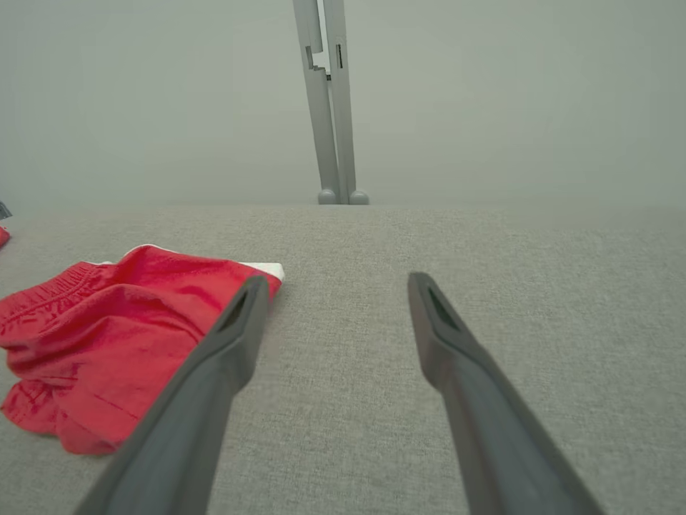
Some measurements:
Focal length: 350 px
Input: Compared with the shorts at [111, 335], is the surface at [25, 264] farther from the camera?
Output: yes
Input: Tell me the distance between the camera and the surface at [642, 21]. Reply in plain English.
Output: Seen from the camera, the surface at [642, 21] lies at a depth of 473 millimeters.
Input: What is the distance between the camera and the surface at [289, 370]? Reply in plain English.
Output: Measured from the camera, the surface at [289, 370] is 239 millimeters away.
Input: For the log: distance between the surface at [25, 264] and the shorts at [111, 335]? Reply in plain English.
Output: distance from the surface at [25, 264] to the shorts at [111, 335] is roughly 284 millimeters
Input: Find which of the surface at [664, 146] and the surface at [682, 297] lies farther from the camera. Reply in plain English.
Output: Of the surface at [664, 146] and the surface at [682, 297], the one with the larger depth is the surface at [664, 146].
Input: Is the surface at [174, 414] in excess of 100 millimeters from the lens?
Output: no
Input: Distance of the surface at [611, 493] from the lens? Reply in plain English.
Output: Along the camera's viewing axis, the surface at [611, 493] is 172 millimeters out.
